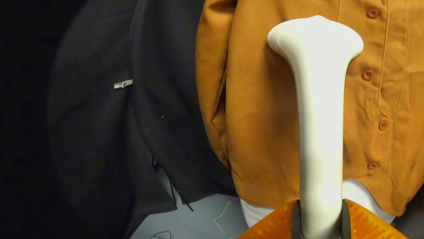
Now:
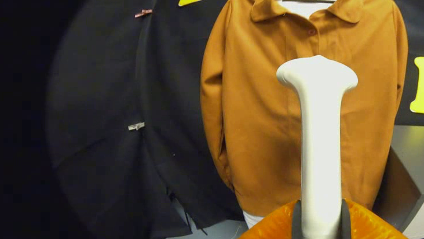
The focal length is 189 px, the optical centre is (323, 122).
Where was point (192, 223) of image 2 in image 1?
[177, 197]
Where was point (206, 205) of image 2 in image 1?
[194, 176]
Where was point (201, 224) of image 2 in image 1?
[188, 199]
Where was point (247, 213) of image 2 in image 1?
[244, 201]
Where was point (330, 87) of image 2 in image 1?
moved
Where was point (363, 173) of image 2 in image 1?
[415, 156]
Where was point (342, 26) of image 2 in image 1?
out of view
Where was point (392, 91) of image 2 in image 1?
out of view
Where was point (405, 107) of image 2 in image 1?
out of view
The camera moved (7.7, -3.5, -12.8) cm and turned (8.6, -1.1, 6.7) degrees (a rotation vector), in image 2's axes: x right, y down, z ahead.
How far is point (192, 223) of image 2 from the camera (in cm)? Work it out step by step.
Same point in image 1: (177, 197)
Lens distortion: too large to triangulate
Depth by eye: about 102.2 cm
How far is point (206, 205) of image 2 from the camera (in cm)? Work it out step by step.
Same point in image 1: (194, 176)
Lens distortion: too large to triangulate
Depth by eye: about 94.1 cm
